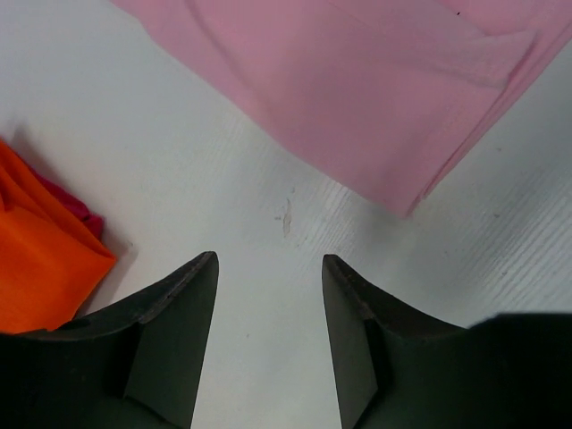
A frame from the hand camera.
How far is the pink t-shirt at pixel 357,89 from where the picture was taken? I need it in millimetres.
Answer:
The pink t-shirt at pixel 357,89 sits 232 millimetres from the camera.
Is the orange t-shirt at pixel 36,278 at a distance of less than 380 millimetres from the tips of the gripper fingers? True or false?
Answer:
True
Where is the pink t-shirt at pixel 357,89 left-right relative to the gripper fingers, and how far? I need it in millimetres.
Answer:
Relative to the jaws, the side-to-side position of the pink t-shirt at pixel 357,89 is 55 millimetres right.
